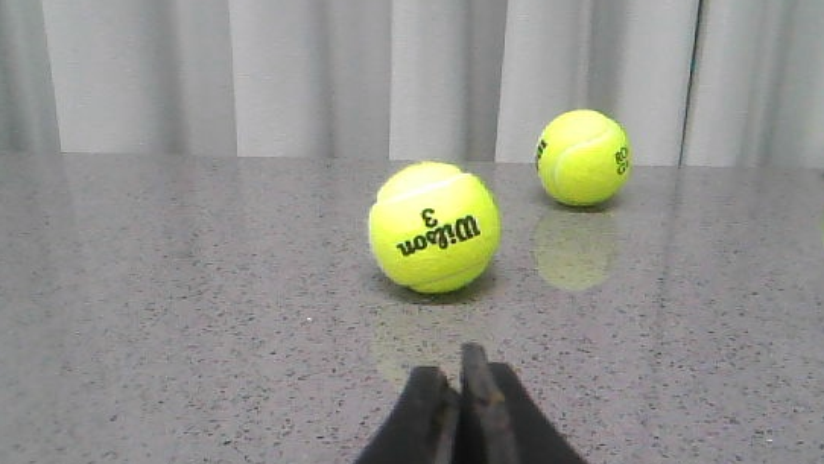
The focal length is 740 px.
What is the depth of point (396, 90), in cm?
65.6
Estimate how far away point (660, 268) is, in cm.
44.5
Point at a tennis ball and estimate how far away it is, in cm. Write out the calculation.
Position in the image: (434, 216)
Opposite edges: (376, 199), (490, 256)
Size in the image = √((490 - 376)² + (256 - 199)²) = 127 px
Actual size ≈ 6.8 cm
Depth = focal length × actual size / size in the image = 740 × 6.8 / 127 = 39.6 cm
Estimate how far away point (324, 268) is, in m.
0.45
